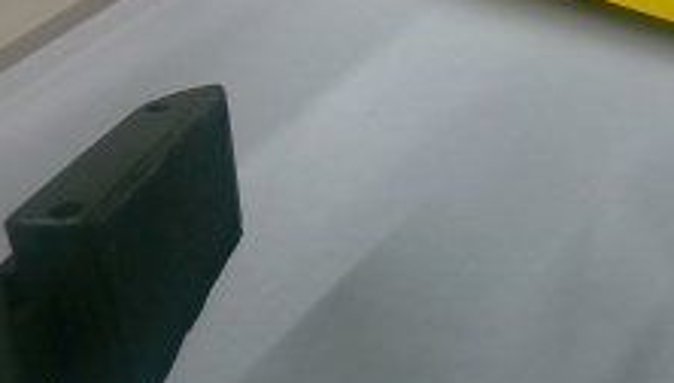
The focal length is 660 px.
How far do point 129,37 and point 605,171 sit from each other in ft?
0.356

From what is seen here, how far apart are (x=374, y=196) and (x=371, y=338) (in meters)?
0.028

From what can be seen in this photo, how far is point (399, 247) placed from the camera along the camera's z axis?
0.399ft

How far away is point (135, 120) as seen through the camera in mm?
92

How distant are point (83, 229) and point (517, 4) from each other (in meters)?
0.110

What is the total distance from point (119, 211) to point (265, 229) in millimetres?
55

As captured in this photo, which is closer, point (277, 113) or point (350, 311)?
point (350, 311)

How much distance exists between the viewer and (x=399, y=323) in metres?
0.115

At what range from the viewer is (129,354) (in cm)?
7.6

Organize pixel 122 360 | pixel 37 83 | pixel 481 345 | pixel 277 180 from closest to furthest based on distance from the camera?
pixel 122 360, pixel 481 345, pixel 277 180, pixel 37 83

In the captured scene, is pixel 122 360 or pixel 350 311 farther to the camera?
pixel 350 311

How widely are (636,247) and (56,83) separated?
0.125 meters

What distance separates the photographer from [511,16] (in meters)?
0.144

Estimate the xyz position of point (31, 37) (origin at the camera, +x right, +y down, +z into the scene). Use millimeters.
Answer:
(-65, -34, 153)

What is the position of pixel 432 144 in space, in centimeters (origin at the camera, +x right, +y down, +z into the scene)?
(1.9, -0.9, 13.1)

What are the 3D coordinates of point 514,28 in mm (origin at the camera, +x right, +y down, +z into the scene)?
(40, -36, 142)

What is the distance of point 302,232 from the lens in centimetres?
12.6

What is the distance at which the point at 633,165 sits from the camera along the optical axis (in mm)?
121

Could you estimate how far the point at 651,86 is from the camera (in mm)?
129

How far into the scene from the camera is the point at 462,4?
0.483ft

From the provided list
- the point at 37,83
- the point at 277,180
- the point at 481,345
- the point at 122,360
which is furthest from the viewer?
the point at 37,83

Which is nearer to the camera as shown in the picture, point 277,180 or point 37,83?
point 277,180

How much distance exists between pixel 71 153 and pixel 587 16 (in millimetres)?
114
